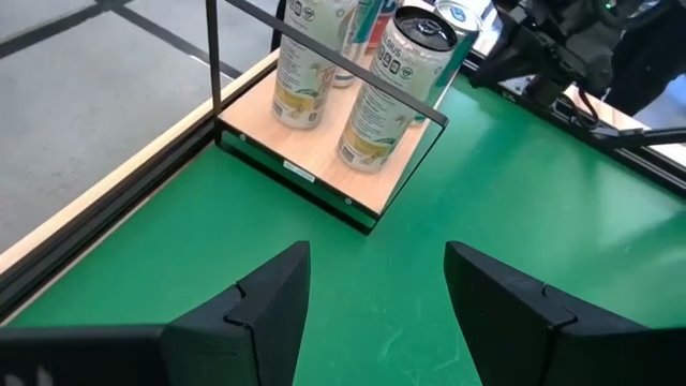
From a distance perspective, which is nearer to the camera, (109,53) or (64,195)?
(64,195)

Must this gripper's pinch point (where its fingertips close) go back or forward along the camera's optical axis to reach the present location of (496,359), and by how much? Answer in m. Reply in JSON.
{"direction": "back", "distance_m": 0.032}

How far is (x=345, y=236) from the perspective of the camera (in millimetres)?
388

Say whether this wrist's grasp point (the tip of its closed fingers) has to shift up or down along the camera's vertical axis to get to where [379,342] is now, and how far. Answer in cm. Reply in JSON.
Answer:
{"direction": "down", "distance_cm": 12.1}

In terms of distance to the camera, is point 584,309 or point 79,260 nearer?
point 584,309

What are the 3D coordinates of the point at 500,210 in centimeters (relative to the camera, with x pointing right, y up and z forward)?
(21.2, -1.9, 47.6)

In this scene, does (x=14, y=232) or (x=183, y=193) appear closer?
(x=183, y=193)

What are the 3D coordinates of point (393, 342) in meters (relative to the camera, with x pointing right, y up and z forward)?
(0.046, -0.142, 0.337)

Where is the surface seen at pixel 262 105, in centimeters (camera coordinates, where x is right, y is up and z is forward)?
(-9.6, 10.4, 39.4)

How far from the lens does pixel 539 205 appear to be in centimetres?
50.6

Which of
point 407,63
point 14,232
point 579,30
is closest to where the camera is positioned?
point 407,63

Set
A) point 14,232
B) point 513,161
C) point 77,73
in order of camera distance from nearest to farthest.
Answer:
point 513,161, point 14,232, point 77,73

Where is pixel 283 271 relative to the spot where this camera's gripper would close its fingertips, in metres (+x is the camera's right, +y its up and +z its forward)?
(-0.025, 0.001, -0.028)

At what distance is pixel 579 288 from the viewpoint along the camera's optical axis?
17.20 inches

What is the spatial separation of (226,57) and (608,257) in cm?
194.9

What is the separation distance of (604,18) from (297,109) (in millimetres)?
324

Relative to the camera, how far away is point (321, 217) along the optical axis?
1.287 ft

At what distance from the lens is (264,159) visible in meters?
0.384

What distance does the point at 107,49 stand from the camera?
5.544 feet

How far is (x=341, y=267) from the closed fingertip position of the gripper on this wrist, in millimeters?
263

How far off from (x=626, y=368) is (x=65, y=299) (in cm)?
36.3

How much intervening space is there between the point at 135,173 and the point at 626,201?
0.713 metres

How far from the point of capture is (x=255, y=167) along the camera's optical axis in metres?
0.401

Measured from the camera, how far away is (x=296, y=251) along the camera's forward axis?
0.097 meters

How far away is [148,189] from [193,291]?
117 mm

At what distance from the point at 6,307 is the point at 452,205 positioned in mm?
452

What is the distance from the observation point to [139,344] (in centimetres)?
3.5
